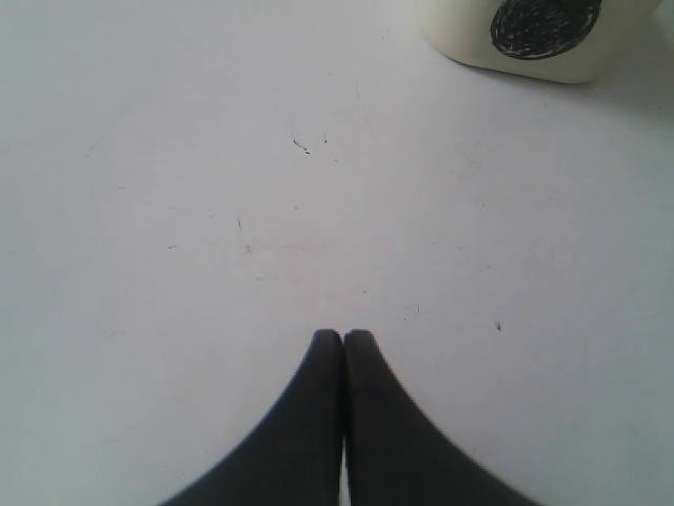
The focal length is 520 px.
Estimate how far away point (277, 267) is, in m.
0.280
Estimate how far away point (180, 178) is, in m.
0.309
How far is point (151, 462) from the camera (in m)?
0.203
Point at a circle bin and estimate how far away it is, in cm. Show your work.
Pixel: (527, 36)
Endpoints: (430, 41), (629, 41)
Size in the image = 629 - 430 = 199 px
Actual size ≈ 16.0 cm
Distance = focal length * actual size / size in the image = 520 * 16.0 / 199 = 41.8 cm
